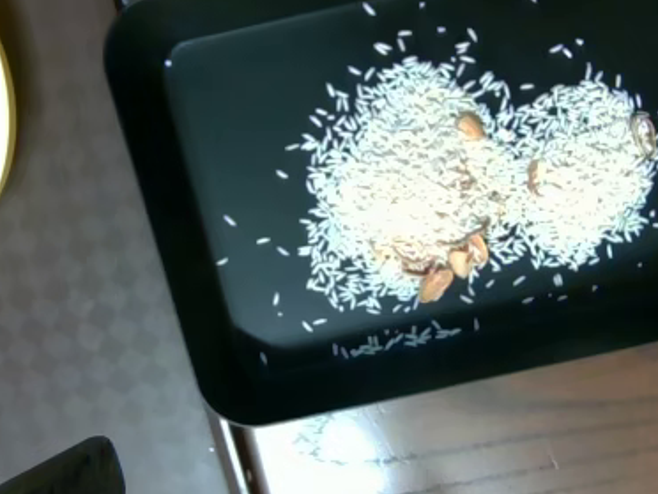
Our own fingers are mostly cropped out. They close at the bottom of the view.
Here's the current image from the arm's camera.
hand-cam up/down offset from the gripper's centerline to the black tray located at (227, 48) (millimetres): up 56
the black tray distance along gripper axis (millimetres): 213
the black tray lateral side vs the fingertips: left
